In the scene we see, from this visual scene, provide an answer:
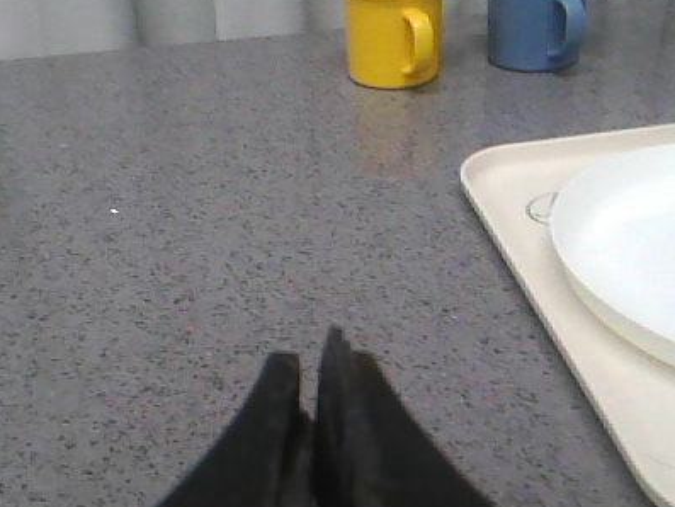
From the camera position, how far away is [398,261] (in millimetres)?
399

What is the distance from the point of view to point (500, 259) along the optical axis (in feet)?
1.303

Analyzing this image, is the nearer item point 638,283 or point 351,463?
point 351,463

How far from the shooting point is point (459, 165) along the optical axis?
19.00 inches

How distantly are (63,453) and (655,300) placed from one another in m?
0.246

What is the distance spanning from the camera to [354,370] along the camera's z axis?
107 mm

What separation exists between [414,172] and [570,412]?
20.2 cm

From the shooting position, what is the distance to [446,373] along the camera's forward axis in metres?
0.329

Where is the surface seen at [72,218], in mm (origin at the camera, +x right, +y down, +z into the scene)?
(-144, -19, 450)

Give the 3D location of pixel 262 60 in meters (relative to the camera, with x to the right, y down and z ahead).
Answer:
(-0.059, -0.152, 0.652)

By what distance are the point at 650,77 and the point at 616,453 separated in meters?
0.367

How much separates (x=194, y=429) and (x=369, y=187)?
0.197 metres

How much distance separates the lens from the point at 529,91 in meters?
0.572

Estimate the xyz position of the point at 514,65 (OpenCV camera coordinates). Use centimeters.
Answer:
(12.9, -13.7, 60.6)

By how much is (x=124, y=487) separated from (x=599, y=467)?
16.1 cm

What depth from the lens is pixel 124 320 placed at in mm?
369

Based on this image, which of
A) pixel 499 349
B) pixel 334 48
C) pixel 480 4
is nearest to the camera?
pixel 499 349

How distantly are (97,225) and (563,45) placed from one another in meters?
0.342

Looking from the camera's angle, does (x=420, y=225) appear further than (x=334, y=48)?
No

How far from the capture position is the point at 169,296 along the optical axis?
1.256 feet

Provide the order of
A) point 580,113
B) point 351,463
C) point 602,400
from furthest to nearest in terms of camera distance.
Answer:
point 580,113 → point 602,400 → point 351,463

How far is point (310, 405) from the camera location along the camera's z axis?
1.024 ft

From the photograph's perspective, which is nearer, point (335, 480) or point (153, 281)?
point (335, 480)
